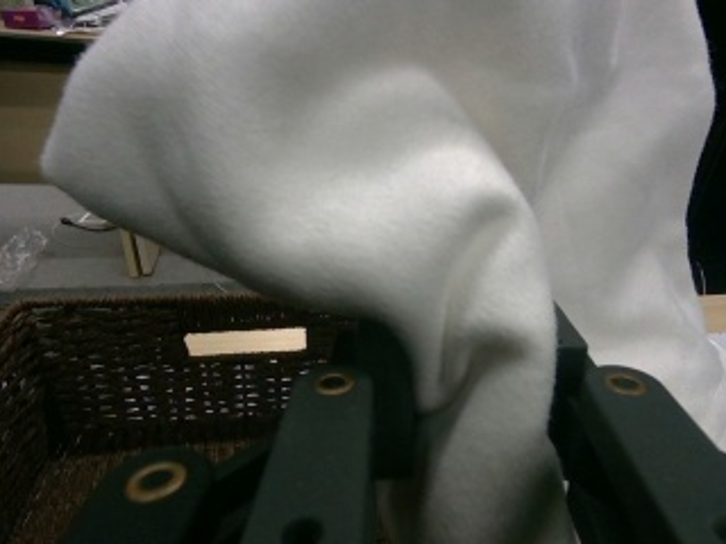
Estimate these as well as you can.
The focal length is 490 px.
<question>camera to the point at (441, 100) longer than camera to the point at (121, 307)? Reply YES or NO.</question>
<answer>NO</answer>
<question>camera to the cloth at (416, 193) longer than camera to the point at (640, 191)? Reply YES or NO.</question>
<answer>NO</answer>
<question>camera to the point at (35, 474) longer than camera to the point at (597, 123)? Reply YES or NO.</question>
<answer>YES</answer>
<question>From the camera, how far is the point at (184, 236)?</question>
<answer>8.1 cm</answer>
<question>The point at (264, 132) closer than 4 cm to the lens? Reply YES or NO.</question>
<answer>NO</answer>
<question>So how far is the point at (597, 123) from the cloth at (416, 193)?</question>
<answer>6.8 cm</answer>
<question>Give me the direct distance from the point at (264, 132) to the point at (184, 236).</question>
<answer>2.2 cm</answer>
